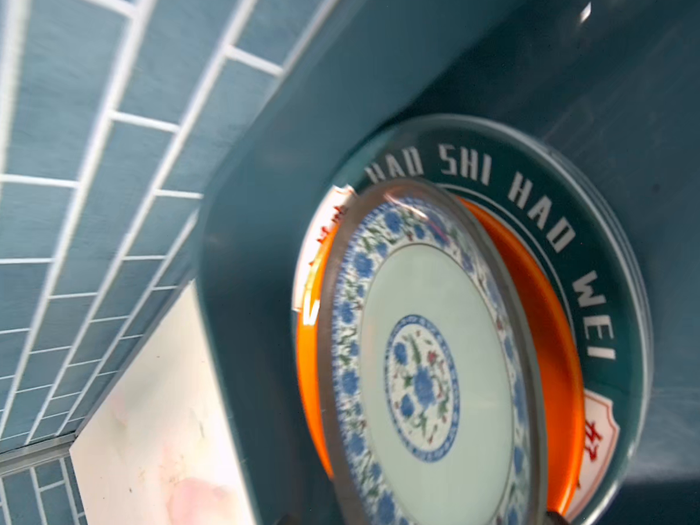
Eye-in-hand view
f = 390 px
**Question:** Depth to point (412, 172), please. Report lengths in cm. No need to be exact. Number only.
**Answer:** 18

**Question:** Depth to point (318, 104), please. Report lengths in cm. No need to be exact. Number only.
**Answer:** 17

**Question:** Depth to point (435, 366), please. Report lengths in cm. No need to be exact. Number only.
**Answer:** 15

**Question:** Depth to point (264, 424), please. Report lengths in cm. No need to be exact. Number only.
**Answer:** 22

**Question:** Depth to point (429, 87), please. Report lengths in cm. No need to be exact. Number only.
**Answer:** 17

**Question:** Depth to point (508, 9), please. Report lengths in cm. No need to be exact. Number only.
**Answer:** 14

